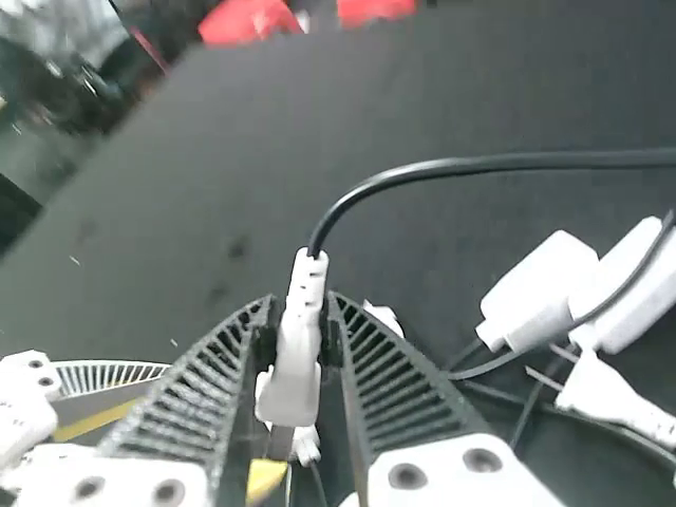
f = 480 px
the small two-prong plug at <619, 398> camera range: 17.5 cm
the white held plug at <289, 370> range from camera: 12.0 cm
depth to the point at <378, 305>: 27.5 cm
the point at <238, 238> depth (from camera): 39.2 cm
